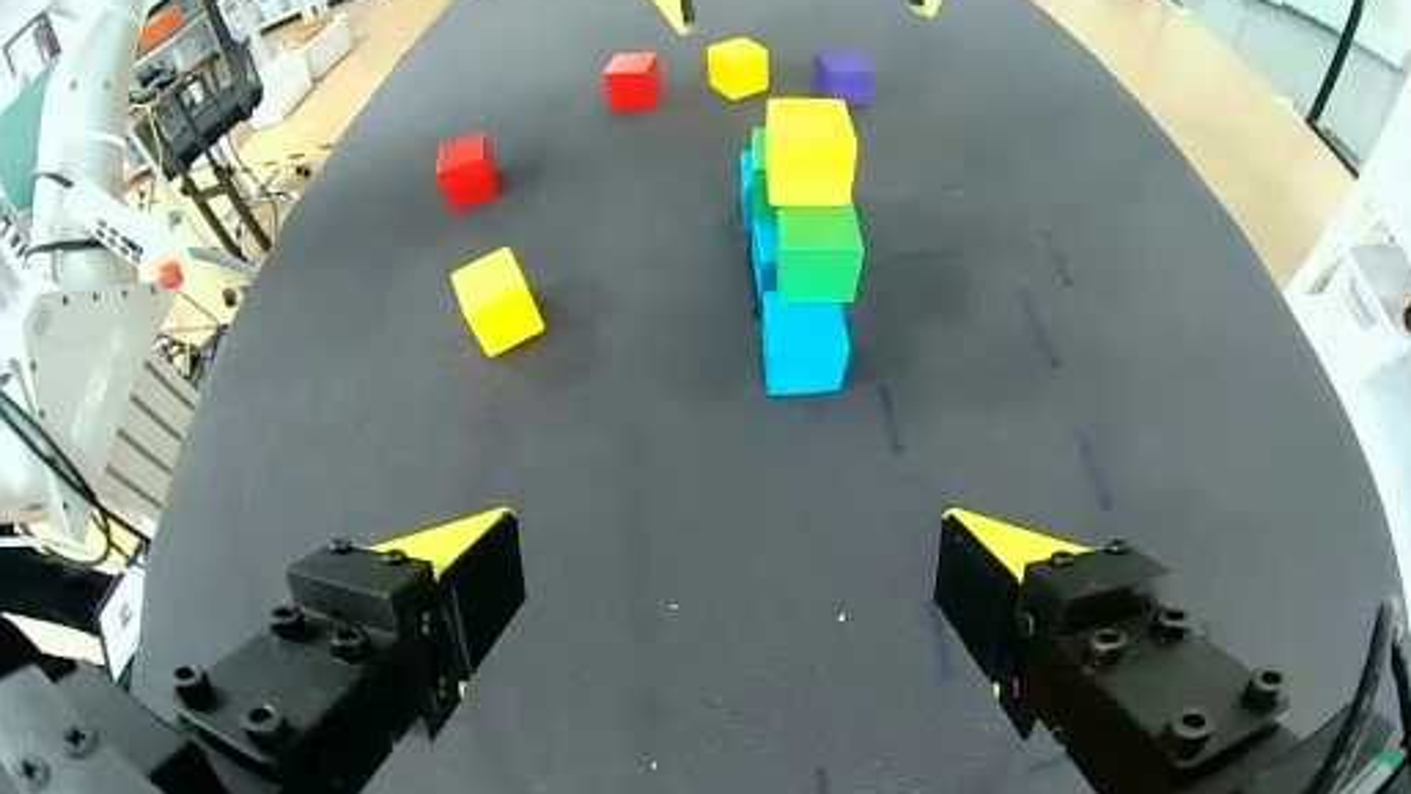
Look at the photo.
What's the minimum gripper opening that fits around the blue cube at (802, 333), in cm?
3.1 centimetres

